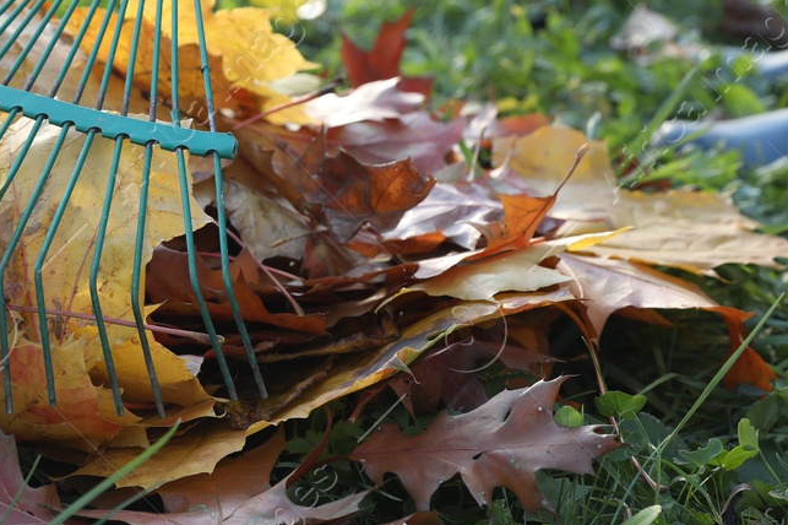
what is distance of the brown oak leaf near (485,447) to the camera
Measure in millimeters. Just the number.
803
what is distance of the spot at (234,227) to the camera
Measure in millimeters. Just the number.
884
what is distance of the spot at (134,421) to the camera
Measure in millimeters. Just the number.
797
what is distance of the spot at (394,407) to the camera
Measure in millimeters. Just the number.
849
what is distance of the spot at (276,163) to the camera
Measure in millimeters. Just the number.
911
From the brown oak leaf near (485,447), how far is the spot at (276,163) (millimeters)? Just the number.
190
